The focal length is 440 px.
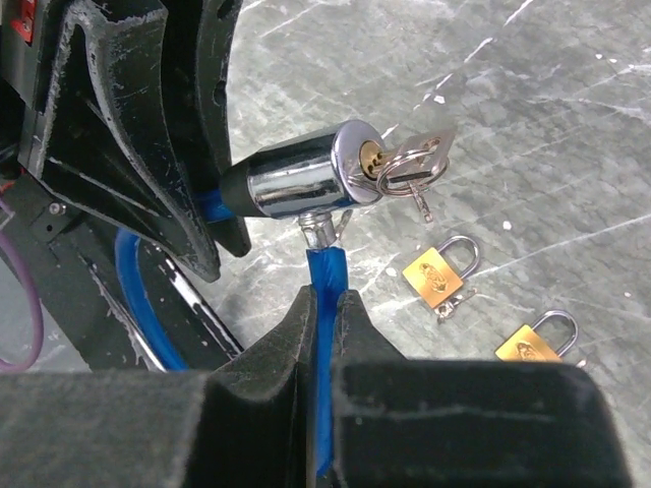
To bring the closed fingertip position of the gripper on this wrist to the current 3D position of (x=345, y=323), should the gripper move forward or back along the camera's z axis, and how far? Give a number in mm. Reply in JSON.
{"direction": "back", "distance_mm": 43}

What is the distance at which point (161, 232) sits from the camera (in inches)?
7.29

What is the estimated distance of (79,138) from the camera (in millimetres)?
160

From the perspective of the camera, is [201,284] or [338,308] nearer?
[338,308]

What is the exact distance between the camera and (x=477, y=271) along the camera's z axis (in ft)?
1.086

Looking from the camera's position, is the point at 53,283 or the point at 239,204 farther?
the point at 53,283

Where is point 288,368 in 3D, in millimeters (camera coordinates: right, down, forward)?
(-6, 22, 79)

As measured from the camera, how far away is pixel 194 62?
0.473 ft

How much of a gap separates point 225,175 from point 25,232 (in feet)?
1.193

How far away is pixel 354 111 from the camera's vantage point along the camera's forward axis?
0.361 metres

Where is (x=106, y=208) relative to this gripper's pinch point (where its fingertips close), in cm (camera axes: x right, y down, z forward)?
(-9.1, -3.2, 3.3)

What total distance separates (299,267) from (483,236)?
0.148 m

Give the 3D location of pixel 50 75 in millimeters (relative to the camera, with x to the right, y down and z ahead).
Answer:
(-76, -47, 126)

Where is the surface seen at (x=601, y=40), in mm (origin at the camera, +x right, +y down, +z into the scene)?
(210, -155, 319)

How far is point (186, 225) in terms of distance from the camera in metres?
0.173

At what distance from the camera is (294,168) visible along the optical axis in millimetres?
129

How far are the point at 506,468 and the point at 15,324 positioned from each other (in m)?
0.495

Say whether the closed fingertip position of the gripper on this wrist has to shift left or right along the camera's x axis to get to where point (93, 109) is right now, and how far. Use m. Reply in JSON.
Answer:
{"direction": "left", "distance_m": 0.079}

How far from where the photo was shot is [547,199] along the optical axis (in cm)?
32.2

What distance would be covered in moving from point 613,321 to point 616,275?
34 millimetres

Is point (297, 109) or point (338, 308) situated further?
point (297, 109)

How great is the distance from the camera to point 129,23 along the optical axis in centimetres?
11.1

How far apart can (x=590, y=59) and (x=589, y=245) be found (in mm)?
142

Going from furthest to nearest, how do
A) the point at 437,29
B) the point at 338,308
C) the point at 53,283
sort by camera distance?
the point at 53,283
the point at 437,29
the point at 338,308

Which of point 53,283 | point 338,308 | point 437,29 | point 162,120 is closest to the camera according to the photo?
point 338,308

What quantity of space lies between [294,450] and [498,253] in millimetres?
300

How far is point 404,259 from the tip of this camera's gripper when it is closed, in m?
0.204
